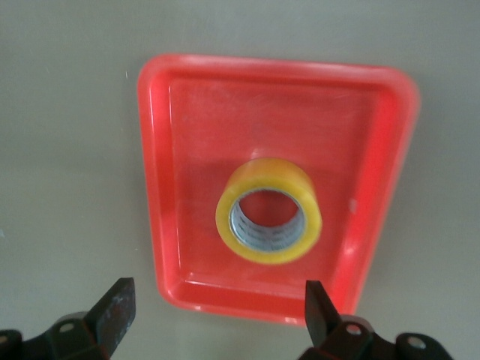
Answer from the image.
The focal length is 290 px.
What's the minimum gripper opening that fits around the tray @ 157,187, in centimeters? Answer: Just about 26.5 cm.
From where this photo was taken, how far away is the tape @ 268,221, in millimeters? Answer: Looks like 366 mm.
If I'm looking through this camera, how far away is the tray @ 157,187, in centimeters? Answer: Looks like 33.2 cm.
